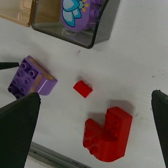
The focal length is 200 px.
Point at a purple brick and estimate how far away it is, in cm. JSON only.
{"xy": [32, 78], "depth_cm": 27.5}
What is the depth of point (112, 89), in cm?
28.0
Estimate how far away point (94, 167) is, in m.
0.32
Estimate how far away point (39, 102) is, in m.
0.15
